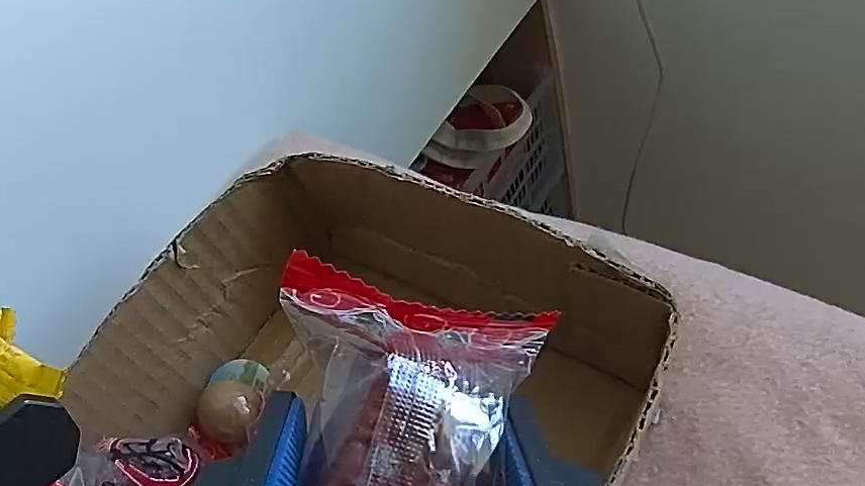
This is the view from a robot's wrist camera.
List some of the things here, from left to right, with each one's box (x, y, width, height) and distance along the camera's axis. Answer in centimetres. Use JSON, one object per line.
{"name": "brown round candy", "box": [196, 380, 69, 68], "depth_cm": 22.3}
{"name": "beige tape roll", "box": [425, 85, 109, 84], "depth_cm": 66.2}

